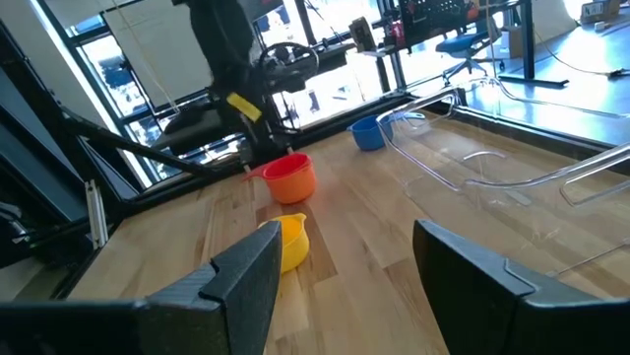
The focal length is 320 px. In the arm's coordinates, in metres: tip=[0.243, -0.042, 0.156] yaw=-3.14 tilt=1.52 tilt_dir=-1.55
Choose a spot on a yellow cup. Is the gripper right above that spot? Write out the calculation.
Yellow cup: at (296, 245)
Where the gripper would land: below the image
Error right in the image ≈ -0.085 m
Error up in the image ≈ 0.214 m
Image right, in the arm's axes = (cos(yaw), sin(yaw)) = (cos(-3.14), sin(-3.14)) = (-1.000, -0.002)
Image up, in the arm's axes = (-sin(yaw), cos(yaw)) = (0.002, -1.000)
Move = error right × image right + error up × image up = -0.085 × (-1.000, -0.002) + 0.214 × (0.002, -1.000) = (0.085, -0.214) m
Goal = tip + move = (0.243, -0.042) + (0.085, -0.214) = (0.328, -0.256) m
Distance to move = √(0.085² + (-0.214)²) = 0.230 m
Lined up (within 0.02 m)? 0.230 ≥ 0.02, so no
